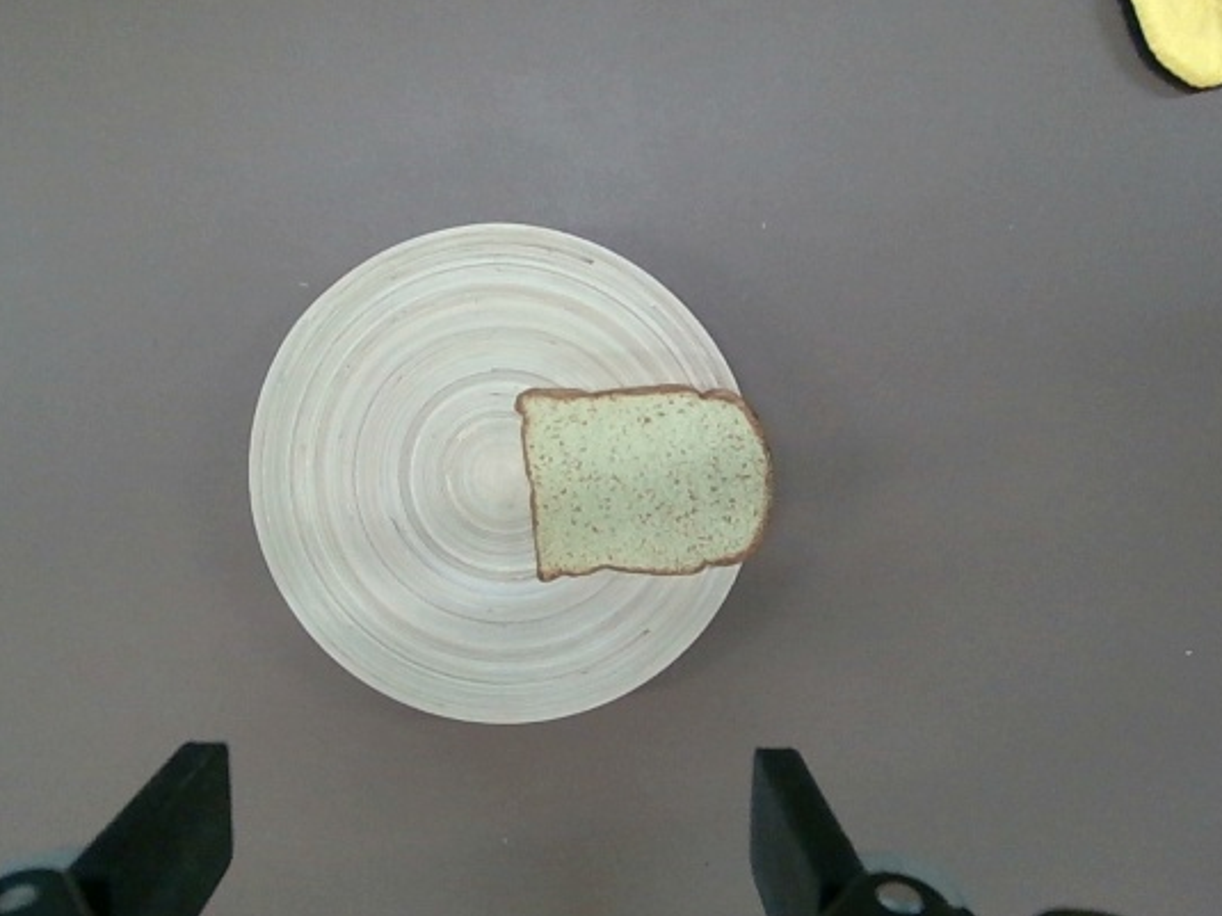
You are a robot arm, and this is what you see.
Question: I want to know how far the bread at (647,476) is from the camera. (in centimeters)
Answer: The scene depth at the bread at (647,476) is 50.6 cm.

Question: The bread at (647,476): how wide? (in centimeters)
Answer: The width across the bread at (647,476) works out to 13.9 cm.

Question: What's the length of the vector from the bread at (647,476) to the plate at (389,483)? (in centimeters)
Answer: The estimated distance from the plate at (389,483) to the bread at (647,476) is 16.0 cm.

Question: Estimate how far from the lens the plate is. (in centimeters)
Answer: The plate is at a depth of 54.6 cm.

